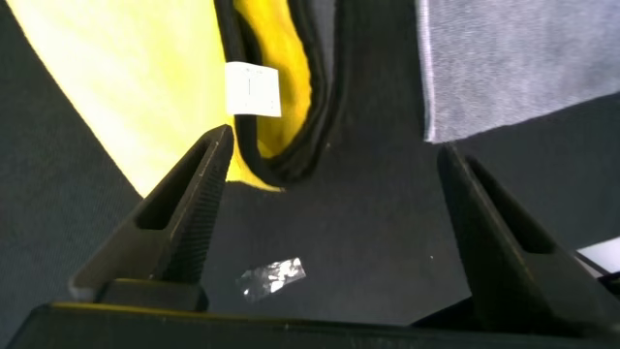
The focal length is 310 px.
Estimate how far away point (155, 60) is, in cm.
16.3
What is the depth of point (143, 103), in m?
0.175
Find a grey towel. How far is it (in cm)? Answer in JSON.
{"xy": [519, 54], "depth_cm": 22.8}
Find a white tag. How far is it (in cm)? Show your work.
Location: (253, 87)
Edge pixels: (226, 89), (278, 89)
Size in pixels = 278 - 226 = 52 px
Real size ~ 2.5 cm
Depth = focal length * real size / size in pixels = 310 * 2.5 / 52 = 14.9 cm
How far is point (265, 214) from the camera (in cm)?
25.4
